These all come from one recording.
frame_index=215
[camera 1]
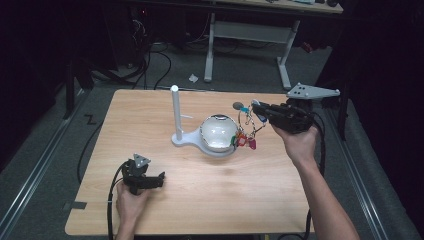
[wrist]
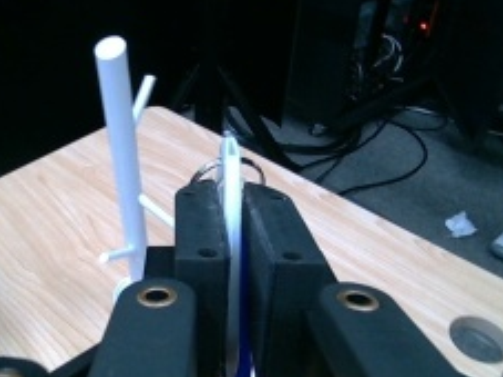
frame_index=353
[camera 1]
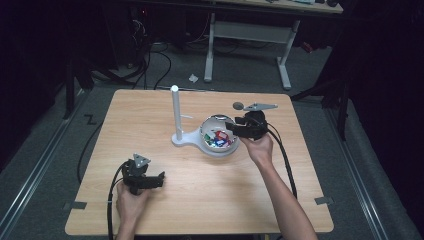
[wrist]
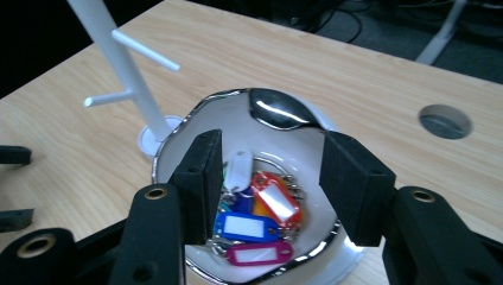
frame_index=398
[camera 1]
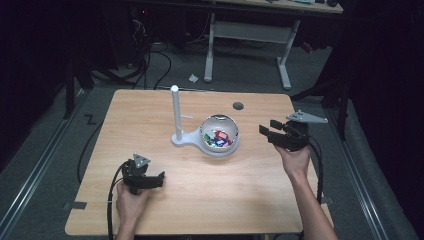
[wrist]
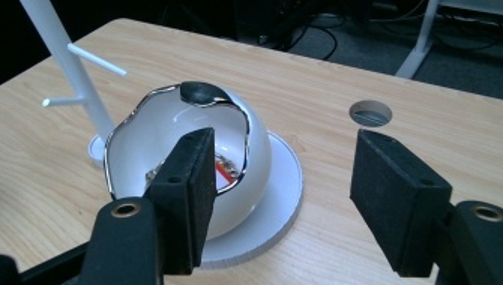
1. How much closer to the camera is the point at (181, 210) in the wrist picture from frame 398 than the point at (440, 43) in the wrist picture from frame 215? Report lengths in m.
1.82
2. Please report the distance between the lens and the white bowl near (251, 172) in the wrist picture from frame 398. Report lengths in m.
0.23
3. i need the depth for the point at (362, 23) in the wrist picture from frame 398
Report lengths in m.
1.51
